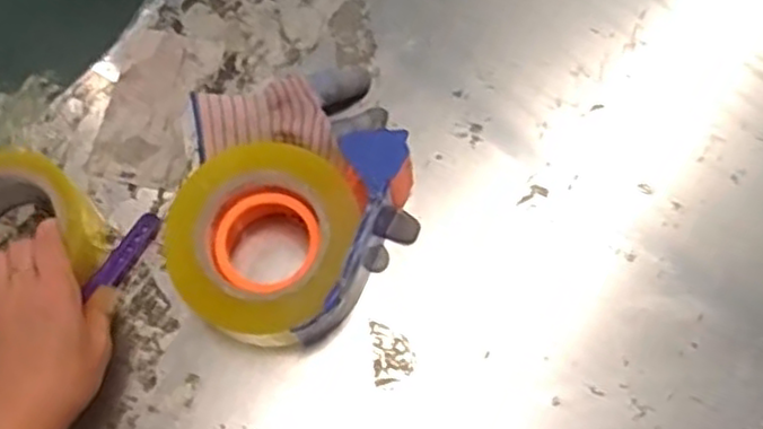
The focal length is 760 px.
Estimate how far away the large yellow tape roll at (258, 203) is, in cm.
52.4
